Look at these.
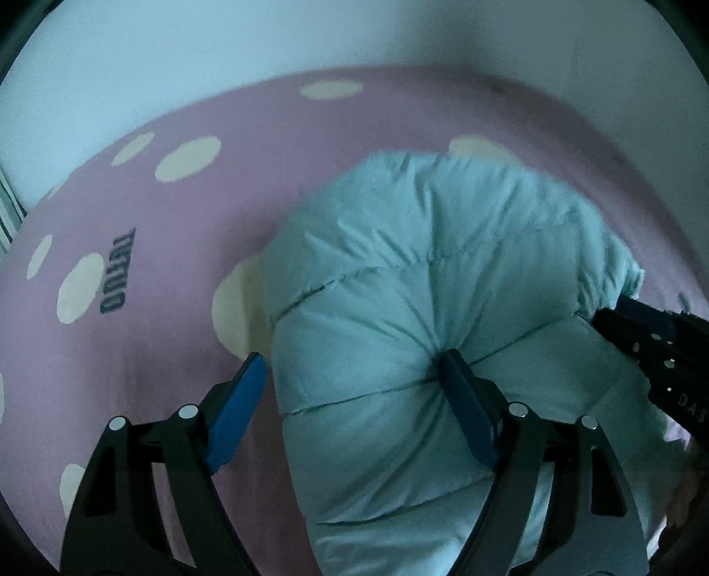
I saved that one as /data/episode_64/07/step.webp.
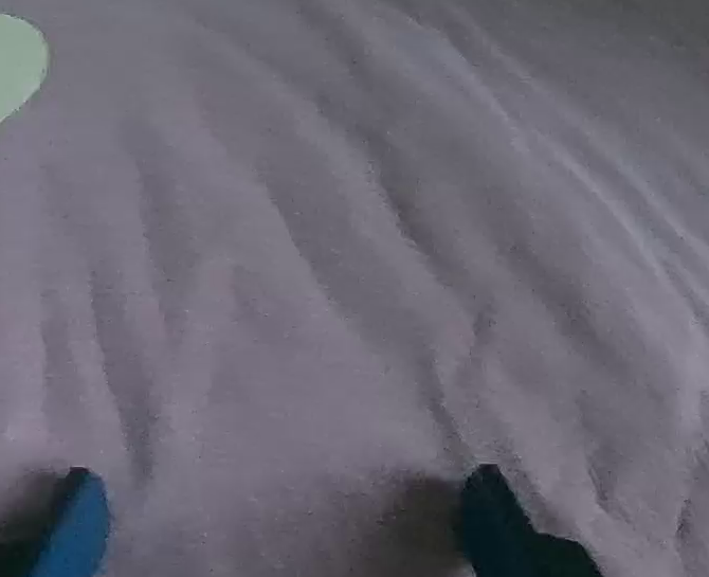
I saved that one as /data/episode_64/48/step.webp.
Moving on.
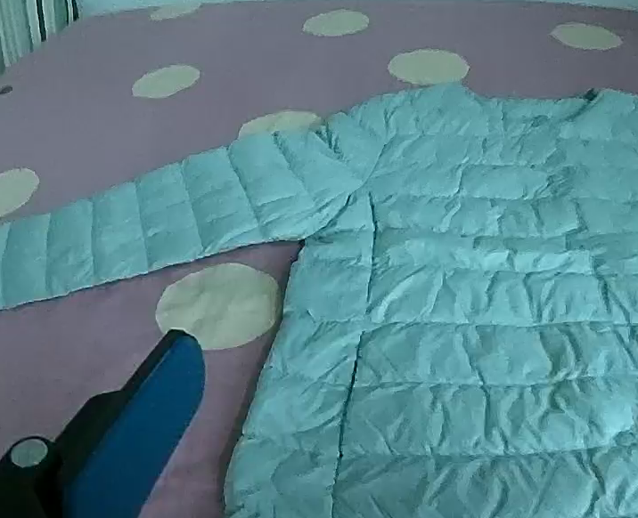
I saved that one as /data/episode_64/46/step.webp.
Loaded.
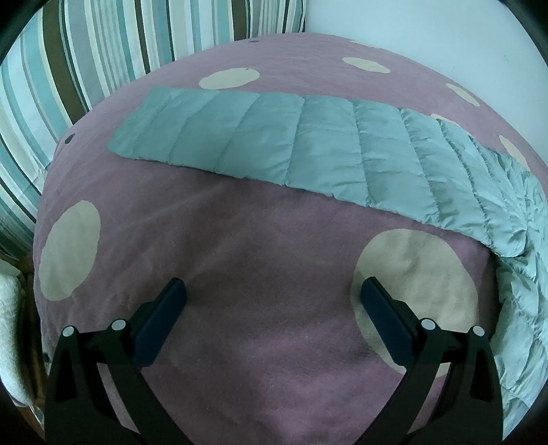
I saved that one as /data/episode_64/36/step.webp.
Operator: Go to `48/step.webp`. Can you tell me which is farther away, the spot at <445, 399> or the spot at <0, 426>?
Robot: the spot at <445, 399>
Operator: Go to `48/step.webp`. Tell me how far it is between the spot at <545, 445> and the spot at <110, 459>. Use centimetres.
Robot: around 10.0 cm
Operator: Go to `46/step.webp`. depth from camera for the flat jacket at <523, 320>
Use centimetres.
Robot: around 27.4 cm
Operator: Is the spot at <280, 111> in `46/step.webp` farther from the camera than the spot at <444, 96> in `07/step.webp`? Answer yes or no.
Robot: yes
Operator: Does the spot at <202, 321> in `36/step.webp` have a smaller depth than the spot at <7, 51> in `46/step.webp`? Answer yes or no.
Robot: yes
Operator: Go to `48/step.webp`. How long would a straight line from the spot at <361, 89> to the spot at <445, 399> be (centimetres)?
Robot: around 12.7 cm
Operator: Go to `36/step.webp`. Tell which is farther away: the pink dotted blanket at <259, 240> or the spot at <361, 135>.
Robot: the spot at <361, 135>
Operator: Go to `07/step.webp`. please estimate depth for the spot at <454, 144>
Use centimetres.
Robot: around 27.7 cm
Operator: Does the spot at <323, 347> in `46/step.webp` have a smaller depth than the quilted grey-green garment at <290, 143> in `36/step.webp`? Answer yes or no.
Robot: no
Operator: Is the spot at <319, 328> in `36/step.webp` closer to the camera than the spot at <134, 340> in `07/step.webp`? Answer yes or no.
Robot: yes
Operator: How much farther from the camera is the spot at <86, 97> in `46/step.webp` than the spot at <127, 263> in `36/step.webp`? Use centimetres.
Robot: 64.8 cm
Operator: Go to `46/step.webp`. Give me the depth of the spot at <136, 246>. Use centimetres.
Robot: around 38.6 cm
